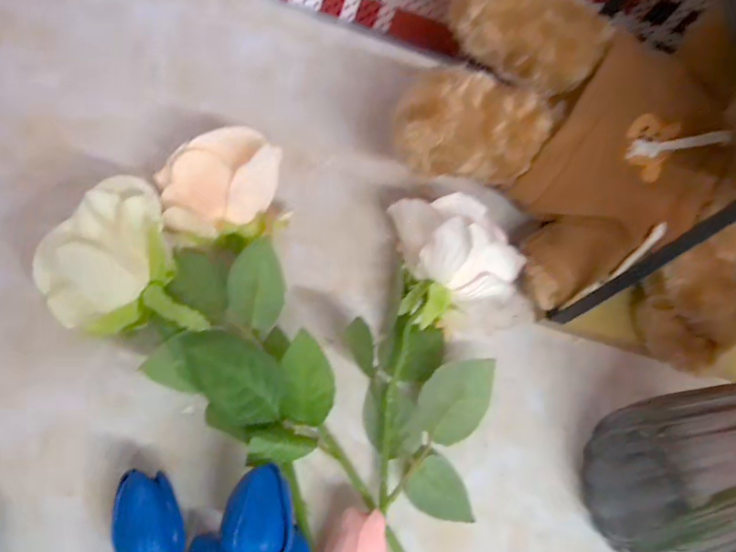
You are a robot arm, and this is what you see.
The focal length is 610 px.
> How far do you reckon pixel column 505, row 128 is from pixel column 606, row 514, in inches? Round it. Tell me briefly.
The distance from pixel column 505, row 128 to pixel column 606, row 514 is 9 inches.
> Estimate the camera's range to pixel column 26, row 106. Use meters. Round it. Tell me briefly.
The camera sees pixel column 26, row 106 at a depth of 0.37 meters.
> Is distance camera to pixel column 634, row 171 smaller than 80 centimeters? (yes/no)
Yes
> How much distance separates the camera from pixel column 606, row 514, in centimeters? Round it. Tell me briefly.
The camera sees pixel column 606, row 514 at a depth of 40 centimeters.
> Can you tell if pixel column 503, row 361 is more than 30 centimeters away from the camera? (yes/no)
Yes
